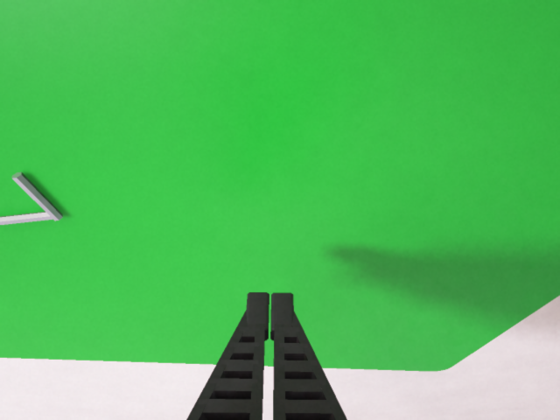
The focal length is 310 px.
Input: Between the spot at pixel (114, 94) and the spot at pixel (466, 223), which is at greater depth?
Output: The spot at pixel (466, 223)
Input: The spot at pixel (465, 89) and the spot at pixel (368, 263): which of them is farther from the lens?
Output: The spot at pixel (368, 263)
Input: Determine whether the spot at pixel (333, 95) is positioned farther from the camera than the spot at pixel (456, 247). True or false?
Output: False
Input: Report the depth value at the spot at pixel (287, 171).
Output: 11.7 centimetres
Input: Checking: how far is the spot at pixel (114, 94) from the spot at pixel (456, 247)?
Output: 15.6 centimetres
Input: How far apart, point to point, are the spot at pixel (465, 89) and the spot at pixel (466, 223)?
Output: 6.7 centimetres
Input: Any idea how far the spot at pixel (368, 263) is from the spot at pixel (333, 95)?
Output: 9.6 centimetres
